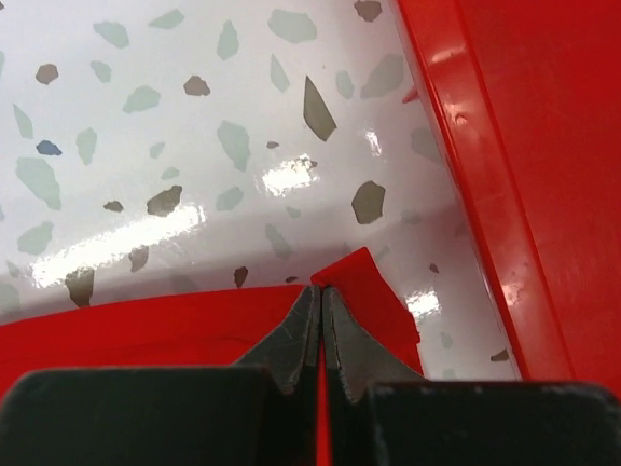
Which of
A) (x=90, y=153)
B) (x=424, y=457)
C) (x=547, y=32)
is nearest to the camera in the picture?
(x=424, y=457)

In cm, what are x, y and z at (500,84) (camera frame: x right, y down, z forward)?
(7.8, -6.1, 17.2)

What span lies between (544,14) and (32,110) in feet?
0.721

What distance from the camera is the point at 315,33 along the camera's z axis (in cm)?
17.9

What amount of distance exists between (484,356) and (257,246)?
11.8cm

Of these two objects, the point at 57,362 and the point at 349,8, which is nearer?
the point at 349,8

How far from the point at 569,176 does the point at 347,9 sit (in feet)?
0.382

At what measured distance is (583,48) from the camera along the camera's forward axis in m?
0.168

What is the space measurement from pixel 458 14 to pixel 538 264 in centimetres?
6.6

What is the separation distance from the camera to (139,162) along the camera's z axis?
0.192m

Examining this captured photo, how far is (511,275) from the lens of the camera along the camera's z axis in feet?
0.360

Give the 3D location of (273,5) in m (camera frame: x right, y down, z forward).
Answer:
(-0.015, -0.094, 0.178)

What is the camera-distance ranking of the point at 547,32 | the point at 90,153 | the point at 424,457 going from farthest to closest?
the point at 90,153 → the point at 547,32 → the point at 424,457

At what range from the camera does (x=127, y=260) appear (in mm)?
199

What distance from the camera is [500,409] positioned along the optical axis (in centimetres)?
3.1

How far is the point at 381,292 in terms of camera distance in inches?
7.42

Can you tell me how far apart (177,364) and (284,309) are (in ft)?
0.205

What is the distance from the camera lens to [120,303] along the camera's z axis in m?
0.202

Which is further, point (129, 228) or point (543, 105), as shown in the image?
point (129, 228)

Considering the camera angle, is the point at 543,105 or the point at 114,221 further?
the point at 114,221

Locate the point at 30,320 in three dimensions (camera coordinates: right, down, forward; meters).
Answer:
(-0.135, 0.042, 0.206)

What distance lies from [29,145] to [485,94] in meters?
0.191

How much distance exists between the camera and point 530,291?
0.361 ft
